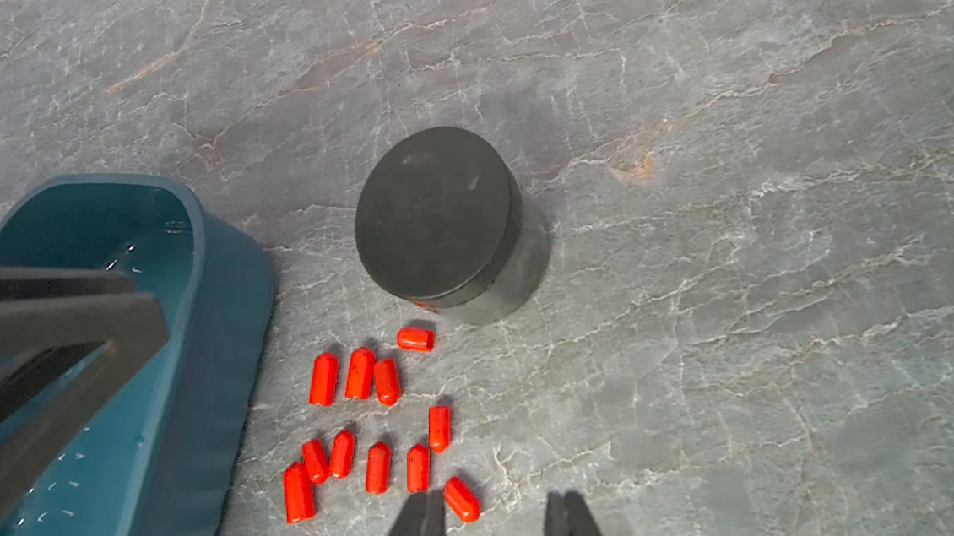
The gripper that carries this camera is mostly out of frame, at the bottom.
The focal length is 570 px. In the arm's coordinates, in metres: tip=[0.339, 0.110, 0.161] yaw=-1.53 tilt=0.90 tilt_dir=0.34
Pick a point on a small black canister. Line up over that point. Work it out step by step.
Small black canister: pixel (452, 239)
Going straight down, the gripper lands at: (621, 487)
Error right in the picture ~ -0.049 m
Error up in the picture ~ 0.082 m
Picture right, in the arm's axes = (cos(yaw), sin(yaw)) = (cos(-1.53), sin(-1.53)) = (0.041, -0.999)
Picture up, in the arm's axes = (-sin(yaw), cos(yaw)) = (0.999, 0.041)
Move = error right * picture right + error up * picture up = -0.049 * (0.041, -0.999) + 0.082 * (0.999, 0.041) = (0.080, 0.052) m
Goal = tip + move = (0.339, 0.110) + (0.080, 0.052) = (0.419, 0.162) m
Distance to move = sqrt(0.080**2 + 0.052**2) = 0.095 m
Lined up before the move (within 0.02 m)? 0.095 >= 0.02, so no
